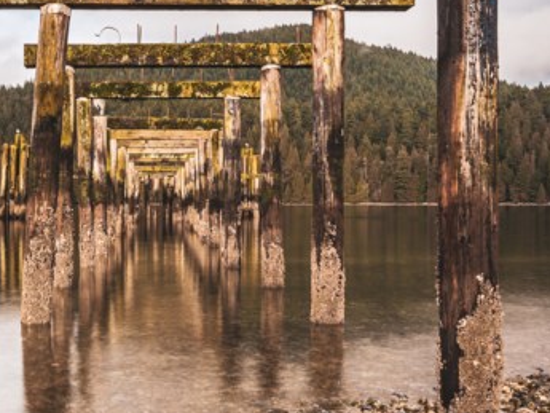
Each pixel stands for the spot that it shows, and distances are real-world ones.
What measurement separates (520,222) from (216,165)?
38655 mm

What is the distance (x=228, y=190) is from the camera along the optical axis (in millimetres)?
21119

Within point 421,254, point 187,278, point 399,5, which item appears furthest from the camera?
point 421,254

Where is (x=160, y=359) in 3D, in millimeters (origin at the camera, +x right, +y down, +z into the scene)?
(-1527, 2002, 10373)

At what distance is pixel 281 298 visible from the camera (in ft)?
52.9

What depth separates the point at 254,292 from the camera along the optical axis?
17463 mm

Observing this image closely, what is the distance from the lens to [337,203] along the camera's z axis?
1205 cm

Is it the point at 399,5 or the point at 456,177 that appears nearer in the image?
the point at 456,177

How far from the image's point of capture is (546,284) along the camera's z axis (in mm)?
21405

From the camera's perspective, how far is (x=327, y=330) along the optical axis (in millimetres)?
12640

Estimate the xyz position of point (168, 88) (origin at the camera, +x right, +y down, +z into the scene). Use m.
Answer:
(-2.60, -2.83, 18.89)

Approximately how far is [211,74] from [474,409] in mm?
71592

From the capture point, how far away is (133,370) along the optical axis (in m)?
9.66

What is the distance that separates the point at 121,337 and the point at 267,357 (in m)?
2.57

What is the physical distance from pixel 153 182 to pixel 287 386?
6156cm

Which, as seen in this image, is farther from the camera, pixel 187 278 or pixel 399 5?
pixel 187 278

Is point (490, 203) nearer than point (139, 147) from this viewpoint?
Yes

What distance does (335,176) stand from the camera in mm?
12015

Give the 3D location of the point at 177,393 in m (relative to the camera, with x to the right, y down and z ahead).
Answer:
(-1.07, 2.01, 8.58)

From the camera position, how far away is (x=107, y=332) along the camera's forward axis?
12284mm

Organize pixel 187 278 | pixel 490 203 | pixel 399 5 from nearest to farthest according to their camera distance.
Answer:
1. pixel 490 203
2. pixel 399 5
3. pixel 187 278

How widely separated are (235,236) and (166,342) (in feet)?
32.8

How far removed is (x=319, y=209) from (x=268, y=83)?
5.39 m
